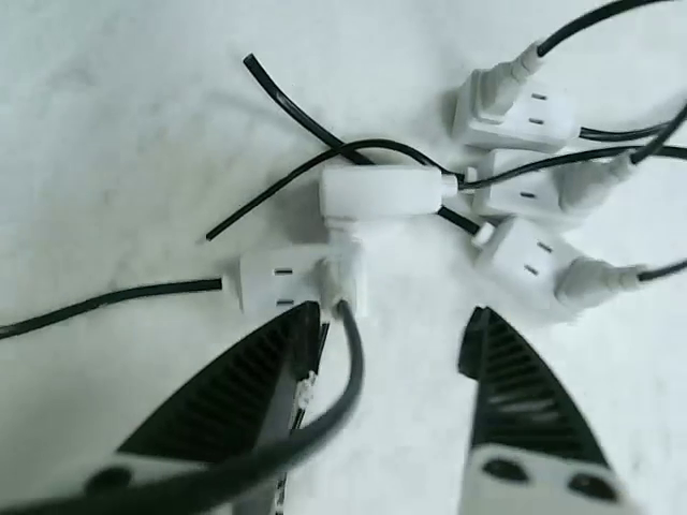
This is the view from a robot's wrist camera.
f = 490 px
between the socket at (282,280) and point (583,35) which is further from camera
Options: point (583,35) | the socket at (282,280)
point (583,35)
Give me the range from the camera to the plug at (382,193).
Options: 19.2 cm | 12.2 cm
19.2 cm
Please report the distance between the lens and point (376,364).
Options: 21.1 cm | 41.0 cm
21.1 cm
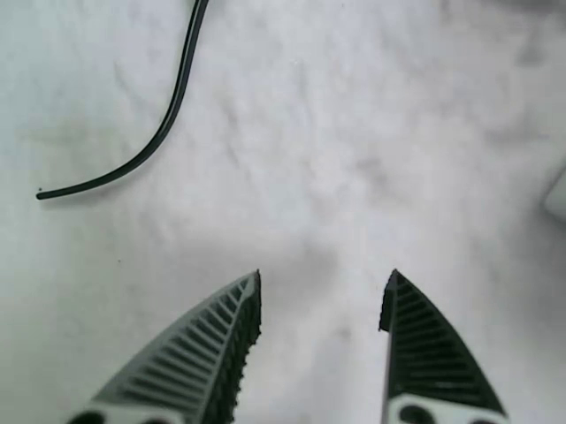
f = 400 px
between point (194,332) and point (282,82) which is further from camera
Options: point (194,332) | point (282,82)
point (282,82)
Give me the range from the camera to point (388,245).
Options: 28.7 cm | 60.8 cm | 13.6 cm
13.6 cm
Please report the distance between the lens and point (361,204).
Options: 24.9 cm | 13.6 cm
13.6 cm
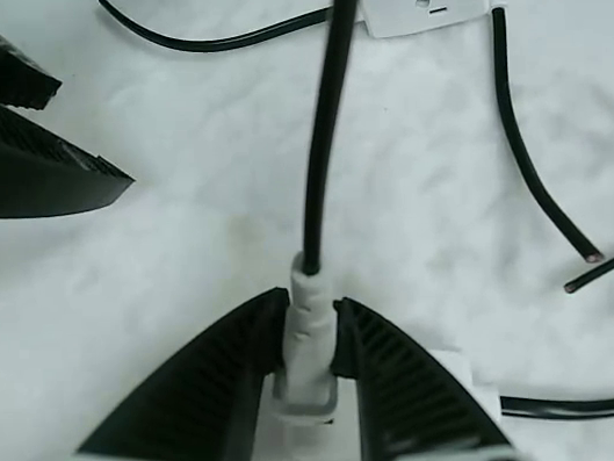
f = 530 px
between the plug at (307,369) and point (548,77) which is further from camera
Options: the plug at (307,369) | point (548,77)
point (548,77)
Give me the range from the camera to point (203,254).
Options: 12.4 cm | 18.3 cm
18.3 cm
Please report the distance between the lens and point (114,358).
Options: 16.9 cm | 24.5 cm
16.9 cm
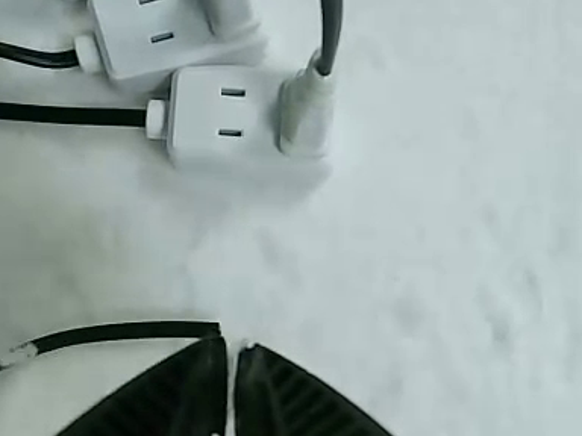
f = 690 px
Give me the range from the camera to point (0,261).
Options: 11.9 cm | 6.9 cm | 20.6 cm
20.6 cm
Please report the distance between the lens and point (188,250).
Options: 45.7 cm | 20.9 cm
20.9 cm
